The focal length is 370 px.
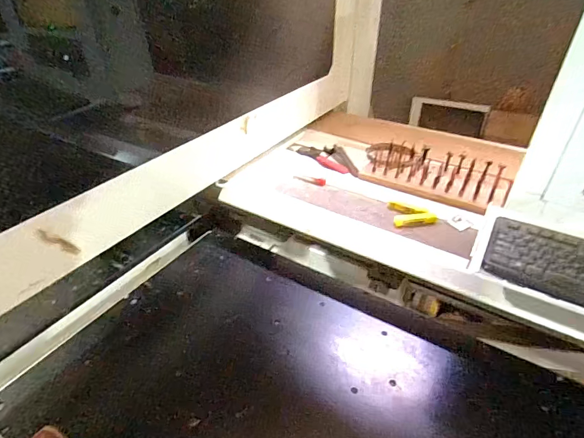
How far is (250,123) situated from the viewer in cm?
97.5

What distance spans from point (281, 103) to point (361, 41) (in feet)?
1.798

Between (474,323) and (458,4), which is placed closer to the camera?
(474,323)

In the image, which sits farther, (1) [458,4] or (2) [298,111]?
(1) [458,4]

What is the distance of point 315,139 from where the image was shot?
1208 mm

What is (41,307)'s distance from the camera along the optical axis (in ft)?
2.565

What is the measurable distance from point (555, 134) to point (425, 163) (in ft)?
1.159

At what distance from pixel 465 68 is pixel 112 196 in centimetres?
218.4

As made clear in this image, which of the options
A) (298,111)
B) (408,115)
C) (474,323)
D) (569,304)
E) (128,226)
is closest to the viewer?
(569,304)

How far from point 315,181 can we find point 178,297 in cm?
43.9

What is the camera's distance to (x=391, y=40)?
8.038 feet

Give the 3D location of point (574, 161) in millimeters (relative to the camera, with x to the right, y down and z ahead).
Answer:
(506, -103, 671)

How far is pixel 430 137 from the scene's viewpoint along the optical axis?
42.72 inches

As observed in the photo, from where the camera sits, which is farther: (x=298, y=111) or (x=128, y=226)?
(x=298, y=111)

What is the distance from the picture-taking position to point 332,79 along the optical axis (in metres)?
1.295

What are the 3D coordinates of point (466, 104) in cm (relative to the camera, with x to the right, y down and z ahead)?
(105.0, -68.9, 225.4)

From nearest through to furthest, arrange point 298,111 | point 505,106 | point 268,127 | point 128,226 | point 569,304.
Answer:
point 569,304
point 128,226
point 268,127
point 298,111
point 505,106

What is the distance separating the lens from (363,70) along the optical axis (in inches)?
58.69

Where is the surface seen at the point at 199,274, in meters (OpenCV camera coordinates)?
(-0.216, 0.129, 0.869)

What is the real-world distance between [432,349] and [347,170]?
1.693 ft

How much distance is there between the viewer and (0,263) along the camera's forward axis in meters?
0.563

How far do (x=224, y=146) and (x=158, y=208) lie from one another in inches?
8.91

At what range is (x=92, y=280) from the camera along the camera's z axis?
2.815 feet
